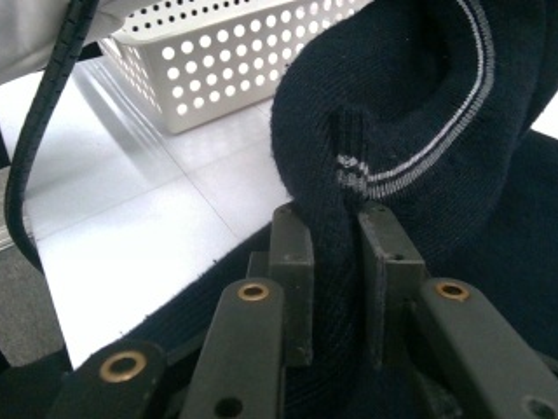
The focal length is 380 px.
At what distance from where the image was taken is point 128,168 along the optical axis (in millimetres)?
297

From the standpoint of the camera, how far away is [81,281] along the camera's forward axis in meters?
0.229

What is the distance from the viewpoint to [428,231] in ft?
0.454

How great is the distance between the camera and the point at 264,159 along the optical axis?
29.6 centimetres

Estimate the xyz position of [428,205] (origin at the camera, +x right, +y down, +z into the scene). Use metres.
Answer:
(0.055, -0.002, 0.139)

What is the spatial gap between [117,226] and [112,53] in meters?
0.189

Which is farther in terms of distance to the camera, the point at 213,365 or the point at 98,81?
the point at 98,81

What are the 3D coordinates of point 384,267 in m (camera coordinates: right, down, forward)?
(0.021, 0.012, 0.076)

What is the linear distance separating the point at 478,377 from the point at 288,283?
0.038 m

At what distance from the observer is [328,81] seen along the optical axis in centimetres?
12.3

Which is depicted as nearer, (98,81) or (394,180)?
(394,180)

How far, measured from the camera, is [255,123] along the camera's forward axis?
1.084 ft

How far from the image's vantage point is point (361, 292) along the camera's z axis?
8.9cm

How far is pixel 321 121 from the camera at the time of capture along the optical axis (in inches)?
4.45

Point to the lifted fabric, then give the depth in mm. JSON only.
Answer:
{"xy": [414, 96], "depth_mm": 157}

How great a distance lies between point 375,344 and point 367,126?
0.219ft

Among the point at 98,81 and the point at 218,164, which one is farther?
the point at 98,81

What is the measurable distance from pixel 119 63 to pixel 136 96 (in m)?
0.032
